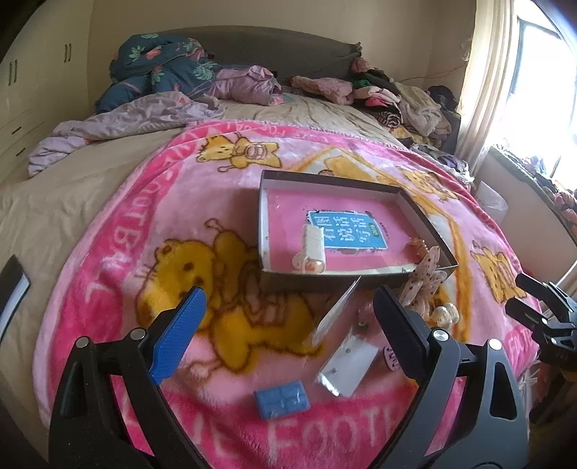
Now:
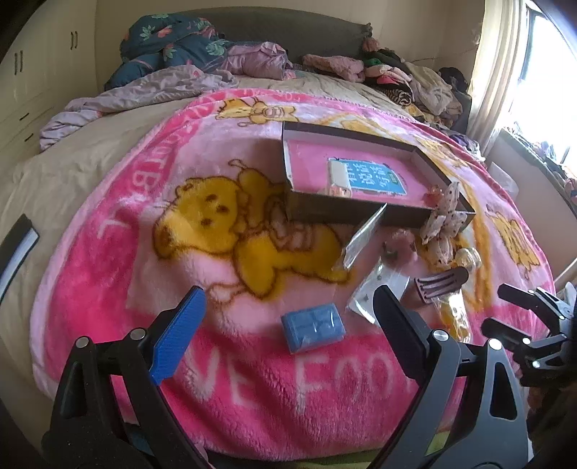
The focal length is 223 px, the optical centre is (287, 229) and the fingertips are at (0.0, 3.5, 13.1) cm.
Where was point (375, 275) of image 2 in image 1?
[344, 347]
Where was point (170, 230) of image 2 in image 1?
[150, 307]
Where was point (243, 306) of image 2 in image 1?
[221, 380]
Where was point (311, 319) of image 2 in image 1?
[279, 396]
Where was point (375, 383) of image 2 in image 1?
[340, 441]
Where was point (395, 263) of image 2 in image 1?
[366, 334]
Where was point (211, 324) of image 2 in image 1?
[194, 396]
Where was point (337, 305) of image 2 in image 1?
[304, 382]
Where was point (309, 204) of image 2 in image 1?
[282, 280]
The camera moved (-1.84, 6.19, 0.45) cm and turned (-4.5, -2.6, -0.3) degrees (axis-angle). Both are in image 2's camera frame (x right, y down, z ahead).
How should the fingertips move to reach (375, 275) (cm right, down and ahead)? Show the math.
Match in image 1: (344, 347)
Lens distortion: too large to triangulate
Depth by eye ≈ 20.4 cm
Right of the camera ≈ 8.6 cm
Down from the camera ≈ 4.4 cm
Offset = (right, down, depth) - fingertips = (8.6, 4.4, 20.4) - (0.0, 3.5, 13.1) = (8.6, 0.9, 7.3) cm
Between the fingers? no
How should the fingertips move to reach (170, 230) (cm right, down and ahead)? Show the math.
Match in image 1: (150, 307)
Lens distortion: too large to triangulate
Depth by eye ≈ 19.1 cm
Right of the camera ≈ -11.2 cm
Down from the camera ≈ 0.0 cm
Offset = (right, down, depth) - fingertips = (-11.2, 0.0, 19.1) - (0.0, 3.5, 13.1) = (-11.2, -3.5, 6.0) cm
Between the fingers? no
